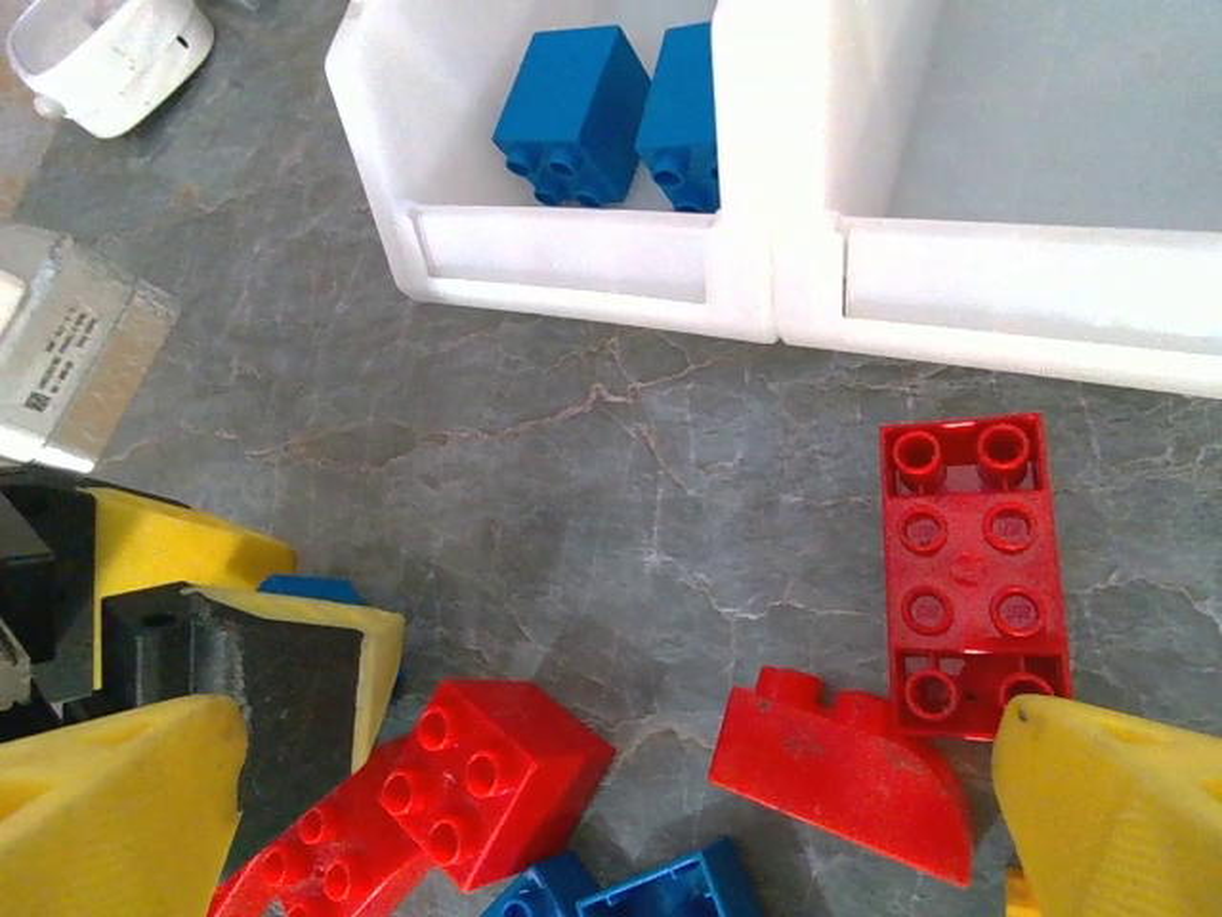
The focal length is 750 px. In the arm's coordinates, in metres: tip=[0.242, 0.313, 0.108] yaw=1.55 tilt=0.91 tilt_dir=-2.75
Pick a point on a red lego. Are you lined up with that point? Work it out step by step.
Red lego: at (833, 765)
Going straight down, the gripper lands at: (764, 729)
Gap right in the image ≈ 0.012 m
Gap up in the image ≈ -0.007 m
Image right, in the arm's axes = (cos(yaw), sin(yaw)) = (cos(1.55), sin(1.55)) = (0.021, 1.000)
Image up, in the arm's axes = (-sin(yaw), cos(yaw)) = (-1.000, 0.021)
Move = gap right × image right + gap up × image up = 0.012 × (0.021, 1.000) + (-0.007) × (-1.000, 0.021) = (0.007, 0.012) m
Target = tip + move = (0.242, 0.313) + (0.007, 0.012) = (0.249, 0.325) m
Length of the move = √(0.007² + 0.012²) = 0.014 m
Lined up (within 0.02 m)? 0.014 < 0.02, so yes
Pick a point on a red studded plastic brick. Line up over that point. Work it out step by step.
Red studded plastic brick: at (489, 788)
Going straight down, the gripper lands at: (764, 729)
Gap right in the image ≈ -0.056 m
Gap up in the image ≈ -0.012 m
Image right, in the arm's axes = (cos(yaw), sin(yaw)) = (cos(1.55), sin(1.55)) = (0.021, 1.000)
Image up, in the arm's axes = (-sin(yaw), cos(yaw)) = (-1.000, 0.021)
Move = gap right × image right + gap up × image up = -0.056 × (0.021, 1.000) + (-0.012) × (-1.000, 0.021) = (0.011, -0.056) m
Target = tip + move = (0.242, 0.313) + (0.011, -0.056) = (0.253, 0.257) m
Length of the move = √(0.011² + (-0.056)²) = 0.057 m
Lined up before moving (within 0.02 m)? 0.057 ≥ 0.02, so no
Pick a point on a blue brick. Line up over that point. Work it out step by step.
Blue brick: at (707, 883)
Going straight down, the gripper lands at: (764, 729)
Gap right in the image ≈ -0.016 m
Gap up in the image ≈ -0.029 m
Image right, in the arm's axes = (cos(yaw), sin(yaw)) = (cos(1.55), sin(1.55)) = (0.021, 1.000)
Image up, in the arm's axes = (-sin(yaw), cos(yaw)) = (-1.000, 0.021)
Move = gap right × image right + gap up × image up = -0.016 × (0.021, 1.000) + (-0.029) × (-1.000, 0.021) = (0.029, -0.017) m
Target = tip + move = (0.242, 0.313) + (0.029, -0.017) = (0.271, 0.296) m
Length of the move = √(0.029² + (-0.017)²) = 0.034 m
Lined up before moving (within 0.02 m)? 0.034 ≥ 0.02, so no
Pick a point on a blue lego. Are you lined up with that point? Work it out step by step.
Blue lego: at (569, 119)
Going straight down, the gripper lands at: (764, 729)
Gap right in the image ≈ -0.041 m
Gap up in the image ≈ 0.160 m
Image right, in the arm's axes = (cos(yaw), sin(yaw)) = (cos(1.55), sin(1.55)) = (0.021, 1.000)
Image up, in the arm's axes = (-sin(yaw), cos(yaw)) = (-1.000, 0.021)
Move = gap right × image right + gap up × image up = -0.041 × (0.021, 1.000) + 0.160 × (-1.000, 0.021) = (-0.161, -0.038) m
Target = tip + move = (0.242, 0.313) + (-0.161, -0.038) = (0.081, 0.275) m
Length of the move = √((-0.161)² + (-0.038)²) = 0.165 m
Lined up (within 0.02 m)? 0.165 ≥ 0.02, so no
